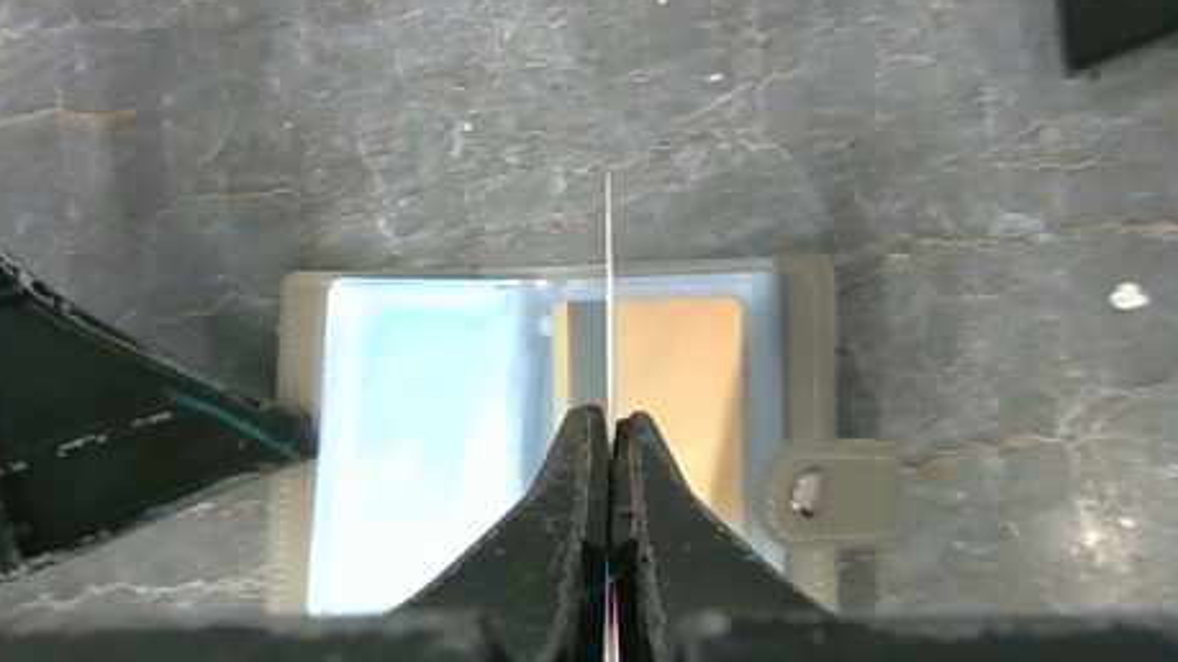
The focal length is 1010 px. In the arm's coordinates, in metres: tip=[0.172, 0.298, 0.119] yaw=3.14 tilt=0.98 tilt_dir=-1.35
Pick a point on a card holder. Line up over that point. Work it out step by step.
Card holder: pixel (427, 434)
Spot straight below the gripper: (742, 414)
Gap right in the picture: about -0.085 m
Gap up in the picture: about -0.006 m
Picture right, in the arm's axes = (cos(yaw), sin(yaw)) = (cos(3.14), sin(3.14)) = (-1.000, 0.002)
Picture up, in the arm's axes = (-sin(yaw), cos(yaw)) = (-0.002, -1.000)
Move = gap right * picture right + gap up * picture up = -0.085 * (-1.000, 0.002) + (-0.006) * (-0.002, -1.000) = (0.085, 0.006) m
New position = tip + move = (0.172, 0.298) + (0.085, 0.006) = (0.257, 0.304) m
Distance to move = sqrt(0.085^2 + 0.006^2) = 0.085 m
Lined up before moving (within 0.02 m)? 0.085 >= 0.02, so no
